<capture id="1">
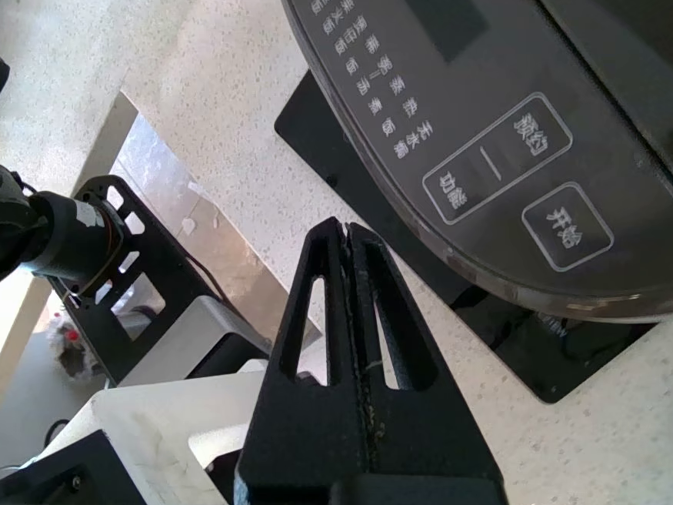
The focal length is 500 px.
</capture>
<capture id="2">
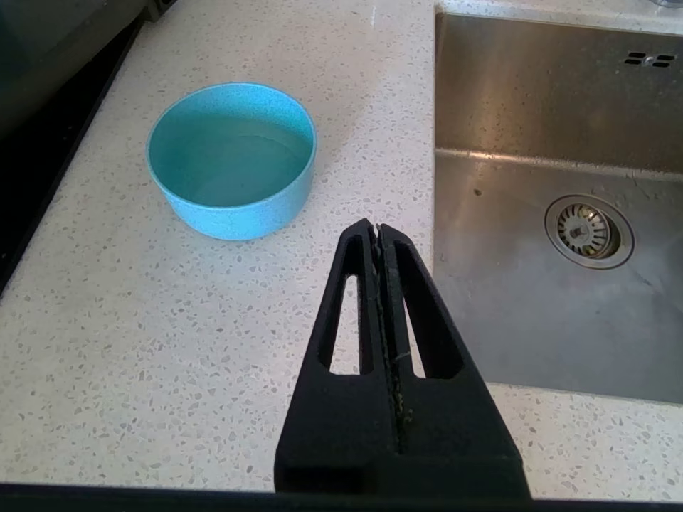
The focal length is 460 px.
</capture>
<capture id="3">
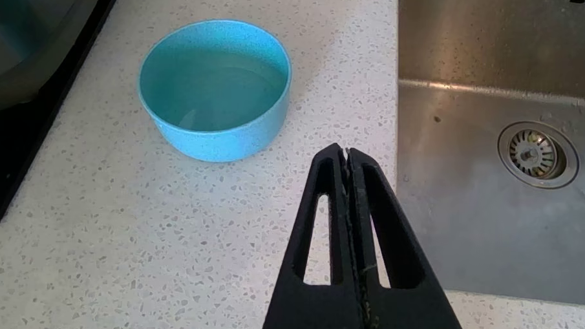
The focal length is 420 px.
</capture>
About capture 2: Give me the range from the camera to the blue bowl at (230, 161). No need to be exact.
~338 mm
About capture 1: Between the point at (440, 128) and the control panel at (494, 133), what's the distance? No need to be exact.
~20 mm
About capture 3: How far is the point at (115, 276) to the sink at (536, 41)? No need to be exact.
~493 mm
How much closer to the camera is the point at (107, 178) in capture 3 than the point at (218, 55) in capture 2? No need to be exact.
85 mm
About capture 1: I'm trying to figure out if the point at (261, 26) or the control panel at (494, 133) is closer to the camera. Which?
The control panel at (494, 133)
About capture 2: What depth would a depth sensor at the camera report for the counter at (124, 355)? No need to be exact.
~274 mm
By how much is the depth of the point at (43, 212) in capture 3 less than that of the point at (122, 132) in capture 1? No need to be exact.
300 mm
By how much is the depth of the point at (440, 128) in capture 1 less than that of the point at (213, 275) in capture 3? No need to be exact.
99 mm
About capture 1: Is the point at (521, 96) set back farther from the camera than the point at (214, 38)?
No
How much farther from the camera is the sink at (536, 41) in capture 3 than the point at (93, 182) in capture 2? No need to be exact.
135 mm
